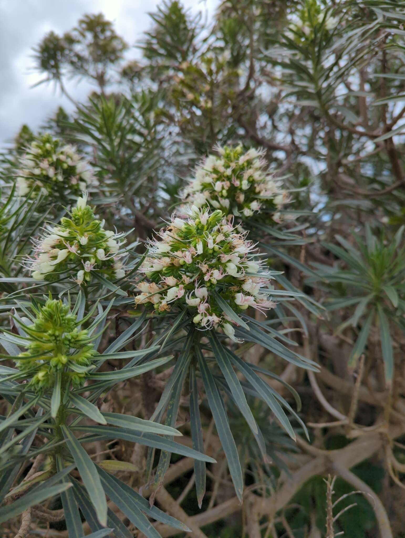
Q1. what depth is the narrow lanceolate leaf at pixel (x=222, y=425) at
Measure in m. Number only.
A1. 0.244

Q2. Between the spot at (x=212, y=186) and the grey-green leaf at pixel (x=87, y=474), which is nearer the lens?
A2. grey-green leaf at pixel (x=87, y=474)

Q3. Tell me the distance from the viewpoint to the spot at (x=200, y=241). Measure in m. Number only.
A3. 0.246

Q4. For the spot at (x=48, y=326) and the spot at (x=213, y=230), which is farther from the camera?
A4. spot at (x=213, y=230)

